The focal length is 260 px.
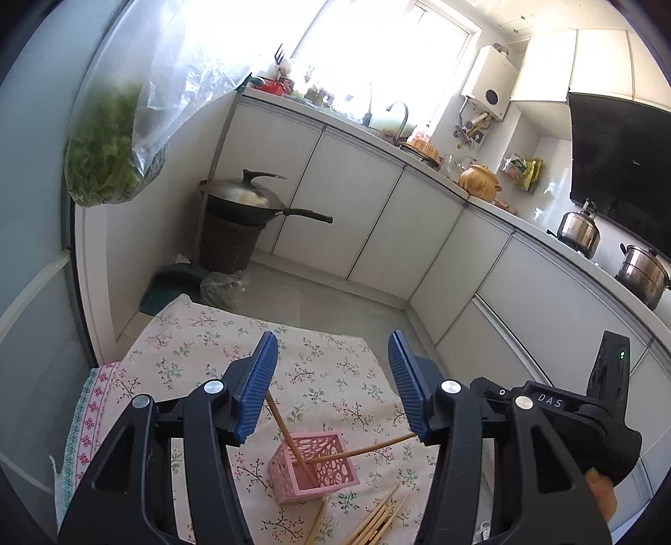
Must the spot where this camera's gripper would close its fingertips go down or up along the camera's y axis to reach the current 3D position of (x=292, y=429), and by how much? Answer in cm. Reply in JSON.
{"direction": "down", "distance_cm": 20.6}

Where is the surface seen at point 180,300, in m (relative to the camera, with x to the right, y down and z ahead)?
(-0.337, 0.057, 0.485)

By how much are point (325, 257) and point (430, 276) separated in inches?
22.70

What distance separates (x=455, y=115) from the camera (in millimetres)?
1431

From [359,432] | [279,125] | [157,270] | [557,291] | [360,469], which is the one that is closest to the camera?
[360,469]

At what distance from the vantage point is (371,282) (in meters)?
1.377

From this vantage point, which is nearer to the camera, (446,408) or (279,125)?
(446,408)

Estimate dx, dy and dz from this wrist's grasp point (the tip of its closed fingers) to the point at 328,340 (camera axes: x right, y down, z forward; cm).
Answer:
(-1.7, 11.2, 43.4)

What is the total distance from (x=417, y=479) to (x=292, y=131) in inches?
46.96

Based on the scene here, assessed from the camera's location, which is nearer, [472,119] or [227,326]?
[227,326]

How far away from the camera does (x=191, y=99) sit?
14.0 cm

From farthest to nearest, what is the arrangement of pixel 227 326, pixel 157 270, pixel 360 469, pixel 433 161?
pixel 433 161
pixel 157 270
pixel 227 326
pixel 360 469

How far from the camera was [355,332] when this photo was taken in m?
1.133

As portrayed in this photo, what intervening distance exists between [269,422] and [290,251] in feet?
3.162

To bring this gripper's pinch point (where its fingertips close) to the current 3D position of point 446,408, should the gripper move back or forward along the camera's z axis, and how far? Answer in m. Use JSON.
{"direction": "back", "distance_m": 0.064}

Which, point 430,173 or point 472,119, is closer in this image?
point 430,173

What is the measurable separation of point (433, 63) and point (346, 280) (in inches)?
68.30

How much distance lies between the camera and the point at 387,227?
1224 millimetres

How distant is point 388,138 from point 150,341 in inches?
59.69

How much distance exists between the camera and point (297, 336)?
0.532 metres

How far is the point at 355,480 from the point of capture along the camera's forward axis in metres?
0.221

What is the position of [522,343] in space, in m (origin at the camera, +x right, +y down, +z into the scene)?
(0.643, 0.241, 0.699)

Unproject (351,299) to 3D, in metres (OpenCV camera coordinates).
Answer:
(0.083, 0.133, 1.381)

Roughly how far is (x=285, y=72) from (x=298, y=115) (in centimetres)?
66.7

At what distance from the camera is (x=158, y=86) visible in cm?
10.7

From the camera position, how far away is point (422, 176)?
111.4 centimetres

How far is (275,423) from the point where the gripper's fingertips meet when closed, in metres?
0.303
